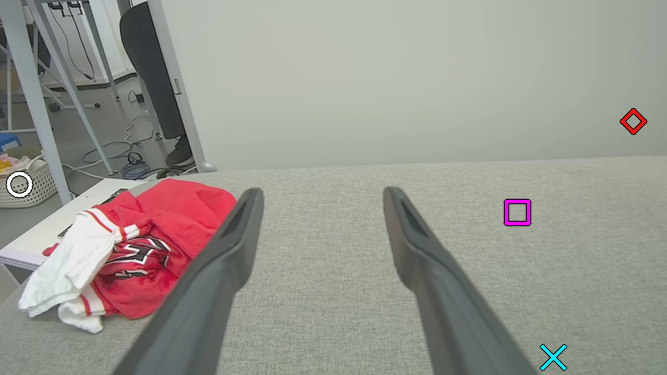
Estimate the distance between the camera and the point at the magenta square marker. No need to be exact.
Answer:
36 cm.
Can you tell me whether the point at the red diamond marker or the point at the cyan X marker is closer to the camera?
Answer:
The point at the cyan X marker.
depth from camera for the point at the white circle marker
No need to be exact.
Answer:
96 cm.
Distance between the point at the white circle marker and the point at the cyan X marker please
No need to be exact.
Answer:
148 cm.
